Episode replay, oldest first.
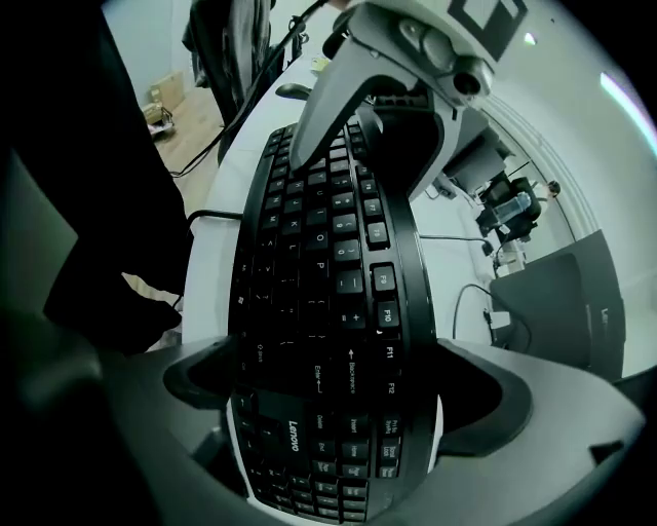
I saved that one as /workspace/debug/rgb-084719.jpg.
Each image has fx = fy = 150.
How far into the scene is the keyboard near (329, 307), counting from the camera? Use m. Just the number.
0.101
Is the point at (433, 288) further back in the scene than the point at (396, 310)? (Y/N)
Y.
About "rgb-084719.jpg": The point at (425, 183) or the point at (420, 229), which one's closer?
point at (425, 183)
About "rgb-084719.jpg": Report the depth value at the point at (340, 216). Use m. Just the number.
0.115
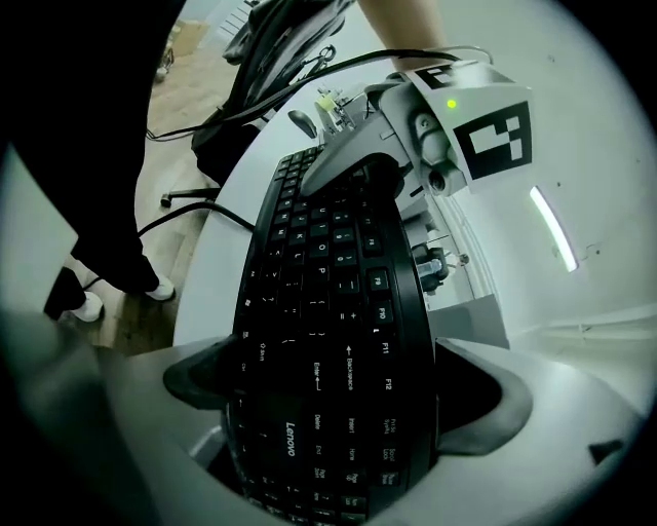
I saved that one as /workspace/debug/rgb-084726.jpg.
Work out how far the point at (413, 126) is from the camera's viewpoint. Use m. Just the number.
0.087
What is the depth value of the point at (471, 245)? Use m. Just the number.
2.436
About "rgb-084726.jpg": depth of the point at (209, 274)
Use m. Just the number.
0.112
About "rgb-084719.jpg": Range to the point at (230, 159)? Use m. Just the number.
0.171
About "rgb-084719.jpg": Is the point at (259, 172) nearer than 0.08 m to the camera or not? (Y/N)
N.
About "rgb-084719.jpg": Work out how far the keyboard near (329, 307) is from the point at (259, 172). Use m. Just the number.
0.147
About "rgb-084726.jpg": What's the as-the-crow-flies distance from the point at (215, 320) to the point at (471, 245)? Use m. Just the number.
3.740
